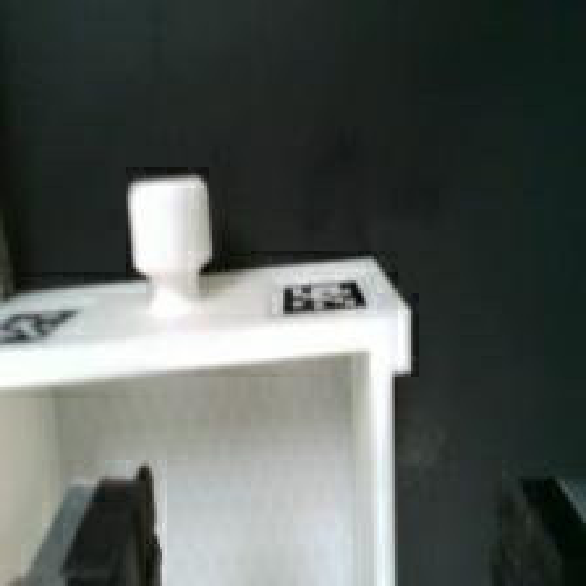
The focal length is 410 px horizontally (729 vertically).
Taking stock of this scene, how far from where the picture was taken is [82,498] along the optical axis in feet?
0.243

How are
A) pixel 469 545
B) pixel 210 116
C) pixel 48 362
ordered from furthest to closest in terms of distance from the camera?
1. pixel 469 545
2. pixel 210 116
3. pixel 48 362

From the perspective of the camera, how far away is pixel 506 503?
8.2cm

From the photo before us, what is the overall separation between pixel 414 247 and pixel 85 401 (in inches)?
4.53

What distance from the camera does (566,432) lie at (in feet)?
0.482

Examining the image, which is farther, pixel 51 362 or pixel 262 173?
pixel 262 173

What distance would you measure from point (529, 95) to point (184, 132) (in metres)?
0.108

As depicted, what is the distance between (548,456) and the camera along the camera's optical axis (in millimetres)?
148

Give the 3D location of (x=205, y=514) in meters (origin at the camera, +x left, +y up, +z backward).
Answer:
(0.033, -0.045, -0.148)

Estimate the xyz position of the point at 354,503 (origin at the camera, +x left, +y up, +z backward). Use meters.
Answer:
(-0.020, -0.043, -0.146)

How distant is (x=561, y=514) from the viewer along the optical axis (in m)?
0.073

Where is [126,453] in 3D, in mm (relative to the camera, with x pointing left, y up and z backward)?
(59, -32, -144)

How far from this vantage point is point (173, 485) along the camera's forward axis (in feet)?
0.480

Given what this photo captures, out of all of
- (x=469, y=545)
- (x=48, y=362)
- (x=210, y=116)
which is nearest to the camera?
(x=48, y=362)

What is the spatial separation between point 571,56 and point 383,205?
63 millimetres

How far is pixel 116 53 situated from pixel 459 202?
0.363ft

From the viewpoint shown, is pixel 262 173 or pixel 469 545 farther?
pixel 469 545

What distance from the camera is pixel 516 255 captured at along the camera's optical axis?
0.137m

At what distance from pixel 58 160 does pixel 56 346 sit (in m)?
0.049

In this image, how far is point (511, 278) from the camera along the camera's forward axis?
0.454 feet

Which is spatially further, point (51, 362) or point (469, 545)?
point (469, 545)

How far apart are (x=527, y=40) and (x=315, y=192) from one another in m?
0.070

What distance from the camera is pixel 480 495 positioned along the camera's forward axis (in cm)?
15.1
